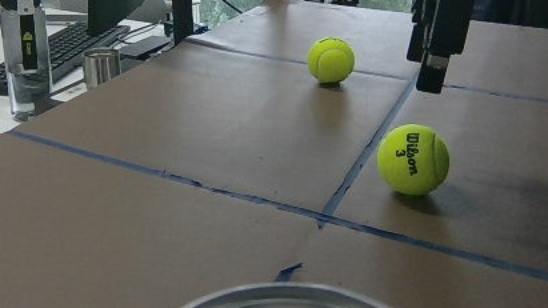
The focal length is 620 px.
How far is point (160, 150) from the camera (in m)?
0.70
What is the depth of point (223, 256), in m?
0.52
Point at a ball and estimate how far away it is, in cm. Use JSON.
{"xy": [411, 152], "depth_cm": 58.4}
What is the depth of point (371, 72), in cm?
95.8
